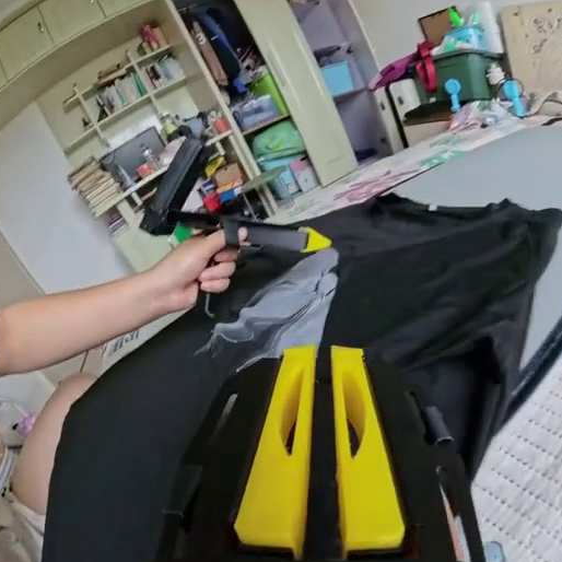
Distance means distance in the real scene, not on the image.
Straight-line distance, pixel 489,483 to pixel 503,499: 1.5cm.
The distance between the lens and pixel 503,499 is 12.6cm.
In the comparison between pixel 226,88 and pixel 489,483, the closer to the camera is pixel 489,483.
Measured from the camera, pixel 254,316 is 43.2cm away.
